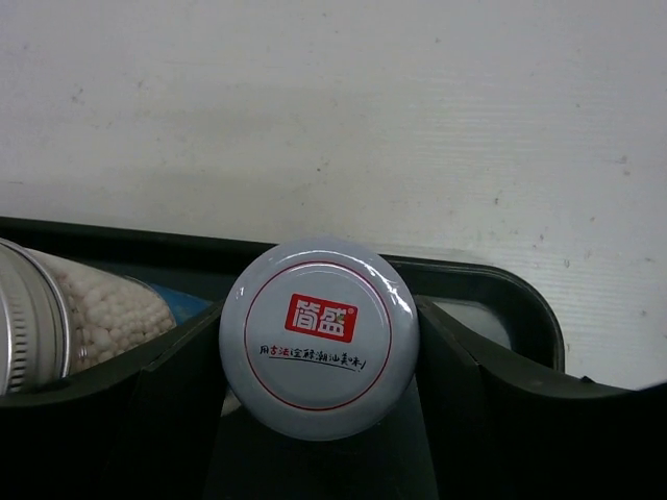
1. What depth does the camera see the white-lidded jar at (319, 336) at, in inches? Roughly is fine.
About 5 inches from the camera.
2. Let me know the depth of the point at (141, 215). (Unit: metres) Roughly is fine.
Depth: 0.24 metres.
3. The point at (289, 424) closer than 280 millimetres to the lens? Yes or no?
Yes
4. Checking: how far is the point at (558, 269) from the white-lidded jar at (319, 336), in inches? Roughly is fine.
About 6 inches.
